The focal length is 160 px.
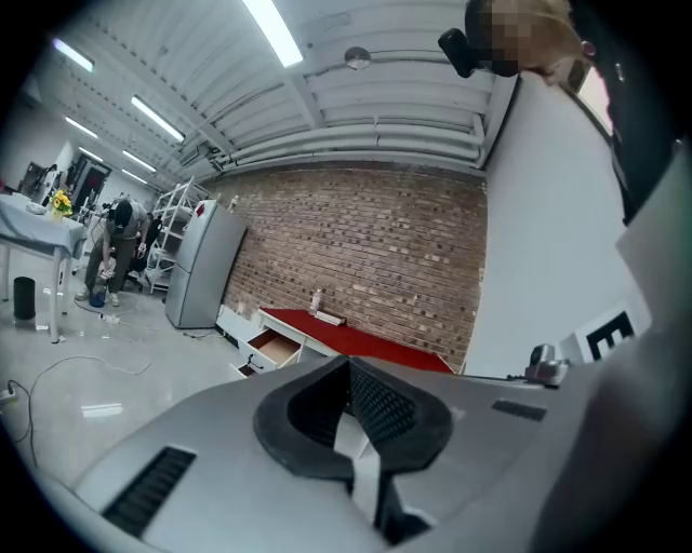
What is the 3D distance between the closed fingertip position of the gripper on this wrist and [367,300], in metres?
1.285

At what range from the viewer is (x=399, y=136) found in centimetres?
126.1

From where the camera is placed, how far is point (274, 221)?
73.30 inches

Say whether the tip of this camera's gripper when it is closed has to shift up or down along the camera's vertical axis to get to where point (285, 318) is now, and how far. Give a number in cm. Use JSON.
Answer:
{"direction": "down", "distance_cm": 20.3}

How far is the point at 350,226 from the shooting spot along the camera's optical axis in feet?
5.090

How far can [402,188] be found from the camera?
147.8 cm

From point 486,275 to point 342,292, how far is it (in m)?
1.247

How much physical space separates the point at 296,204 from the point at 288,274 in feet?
2.828

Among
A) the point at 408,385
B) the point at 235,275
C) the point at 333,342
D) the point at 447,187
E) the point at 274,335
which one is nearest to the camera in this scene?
the point at 408,385

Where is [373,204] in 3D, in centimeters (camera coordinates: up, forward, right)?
(72.0, 153.0, 28.8)

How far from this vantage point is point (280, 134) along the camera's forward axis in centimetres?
183.3

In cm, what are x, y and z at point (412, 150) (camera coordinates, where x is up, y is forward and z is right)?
(127.7, 133.1, 68.5)

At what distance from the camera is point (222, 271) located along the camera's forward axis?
1.752 m

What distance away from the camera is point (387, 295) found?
1333mm

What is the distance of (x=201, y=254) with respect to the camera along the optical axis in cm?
144.3

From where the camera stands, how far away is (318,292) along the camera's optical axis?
4.552 ft

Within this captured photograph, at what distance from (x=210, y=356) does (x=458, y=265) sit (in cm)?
246.0

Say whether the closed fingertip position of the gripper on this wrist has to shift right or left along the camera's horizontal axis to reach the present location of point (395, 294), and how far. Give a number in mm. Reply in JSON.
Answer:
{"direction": "right", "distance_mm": 413}

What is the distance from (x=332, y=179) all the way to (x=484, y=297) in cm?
193.5

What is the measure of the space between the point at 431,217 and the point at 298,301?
1496mm

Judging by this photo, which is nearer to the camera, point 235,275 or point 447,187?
point 447,187

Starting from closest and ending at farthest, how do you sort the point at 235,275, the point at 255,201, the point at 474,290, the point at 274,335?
the point at 274,335 → the point at 474,290 → the point at 235,275 → the point at 255,201

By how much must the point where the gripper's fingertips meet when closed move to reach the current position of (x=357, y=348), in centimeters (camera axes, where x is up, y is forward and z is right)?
(-33.6, 72.6, 6.1)

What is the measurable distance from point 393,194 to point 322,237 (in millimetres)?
830

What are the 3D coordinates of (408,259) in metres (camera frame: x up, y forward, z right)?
(0.145, 1.340, 0.546)

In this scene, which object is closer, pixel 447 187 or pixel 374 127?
pixel 374 127

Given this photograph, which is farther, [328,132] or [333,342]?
[328,132]
